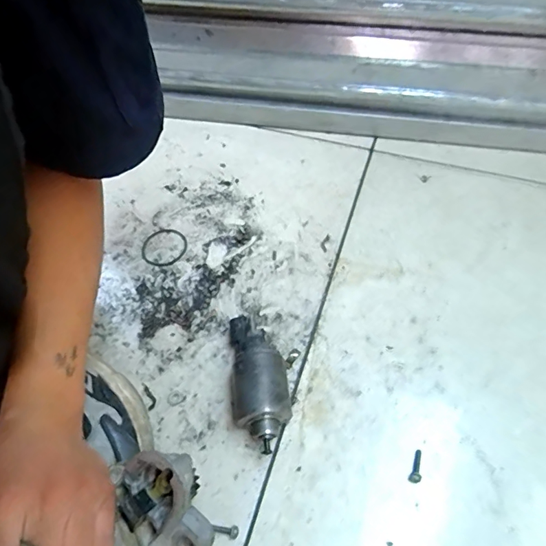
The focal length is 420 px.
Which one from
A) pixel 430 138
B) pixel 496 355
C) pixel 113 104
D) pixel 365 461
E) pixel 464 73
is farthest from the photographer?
pixel 430 138

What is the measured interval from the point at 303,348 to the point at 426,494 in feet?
0.574

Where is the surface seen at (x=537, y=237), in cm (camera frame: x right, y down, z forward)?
(34.2, -4.6, 54.2)

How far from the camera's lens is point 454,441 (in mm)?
400

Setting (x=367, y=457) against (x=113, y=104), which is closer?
(x=113, y=104)

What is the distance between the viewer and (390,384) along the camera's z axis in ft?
1.424

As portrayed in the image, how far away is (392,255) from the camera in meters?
0.523

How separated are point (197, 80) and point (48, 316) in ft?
1.544

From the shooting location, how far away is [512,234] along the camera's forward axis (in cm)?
54.4

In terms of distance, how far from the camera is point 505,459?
15.35 inches

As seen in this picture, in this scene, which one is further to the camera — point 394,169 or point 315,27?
point 394,169

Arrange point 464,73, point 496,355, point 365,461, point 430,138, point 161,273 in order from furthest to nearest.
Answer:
point 430,138, point 464,73, point 161,273, point 496,355, point 365,461

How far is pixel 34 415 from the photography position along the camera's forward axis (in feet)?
0.924

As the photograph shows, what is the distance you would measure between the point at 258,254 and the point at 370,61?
0.307 metres

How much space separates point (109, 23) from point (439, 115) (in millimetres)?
524

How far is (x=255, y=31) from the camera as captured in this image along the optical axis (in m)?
0.558

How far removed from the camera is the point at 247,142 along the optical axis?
655 millimetres

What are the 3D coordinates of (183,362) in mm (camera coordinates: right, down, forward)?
(-97, 97, 455)

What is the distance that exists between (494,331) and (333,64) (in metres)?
0.405

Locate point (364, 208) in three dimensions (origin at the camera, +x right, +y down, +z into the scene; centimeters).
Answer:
(12.6, -8.9, 57.8)

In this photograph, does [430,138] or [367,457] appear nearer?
[367,457]

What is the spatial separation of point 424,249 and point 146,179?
1.309 feet

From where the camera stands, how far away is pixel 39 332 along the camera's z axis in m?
0.300
